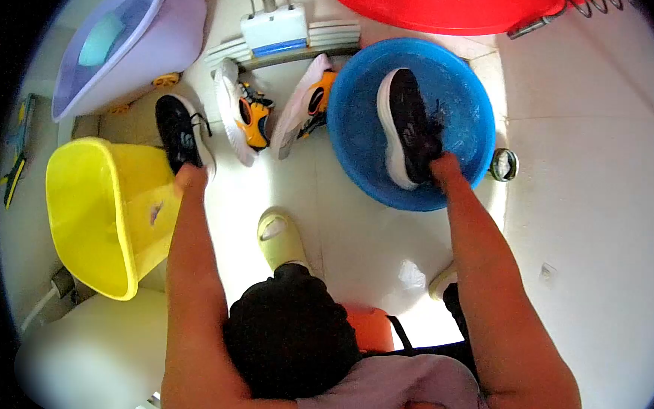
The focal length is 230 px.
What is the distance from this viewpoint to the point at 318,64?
433 mm

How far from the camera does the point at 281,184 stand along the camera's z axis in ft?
1.869

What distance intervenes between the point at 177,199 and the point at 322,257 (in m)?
0.397

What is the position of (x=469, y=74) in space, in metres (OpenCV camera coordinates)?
(0.328, -0.318, 0.406)

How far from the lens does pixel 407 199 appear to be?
19.50 inches

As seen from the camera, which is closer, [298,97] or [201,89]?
[298,97]

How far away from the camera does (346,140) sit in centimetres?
45.1

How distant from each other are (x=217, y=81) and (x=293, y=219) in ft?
1.258

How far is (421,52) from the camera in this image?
423mm

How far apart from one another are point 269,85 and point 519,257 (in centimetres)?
85.4

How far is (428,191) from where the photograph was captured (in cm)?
49.4

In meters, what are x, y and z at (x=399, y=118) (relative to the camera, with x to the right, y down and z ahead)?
(0.151, -0.185, 0.452)

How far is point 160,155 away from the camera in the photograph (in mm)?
426

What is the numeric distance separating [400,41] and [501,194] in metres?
0.537

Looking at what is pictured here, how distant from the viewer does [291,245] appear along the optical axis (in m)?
0.565

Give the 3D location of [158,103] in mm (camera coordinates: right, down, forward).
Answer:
(-459, -272, 453)

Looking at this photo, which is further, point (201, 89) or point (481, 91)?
point (201, 89)

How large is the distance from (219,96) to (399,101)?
388 millimetres

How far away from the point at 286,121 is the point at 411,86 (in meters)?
0.281

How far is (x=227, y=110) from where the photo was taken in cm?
43.5
